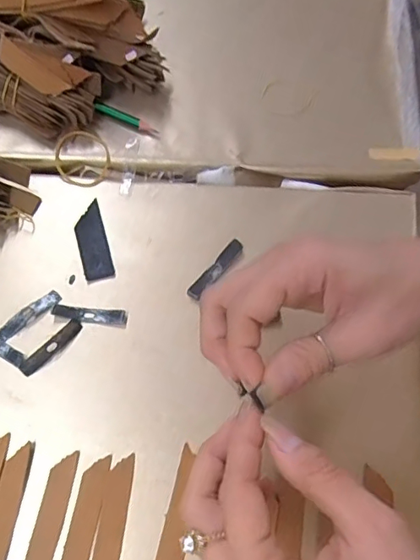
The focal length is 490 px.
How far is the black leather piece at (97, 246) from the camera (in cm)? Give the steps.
Edge pixels: (93, 200), (111, 278)
Real size ~ 6.1 cm
Size in the image = sqrt((111 - 93)**2 + (278 - 200)**2) = 80 px
Distance = focal length * real size / size in the image = 490 * 6.1 / 80 = 37.4 cm
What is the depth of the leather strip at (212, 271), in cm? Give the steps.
Edge pixels: (241, 243), (191, 299)
Real size ~ 5.4 cm
Size in the image = sqrt((241 - 191)**2 + (299 - 243)**2) = 75 px
Distance = focal length * real size / size in the image = 490 * 5.4 / 75 = 35.3 cm
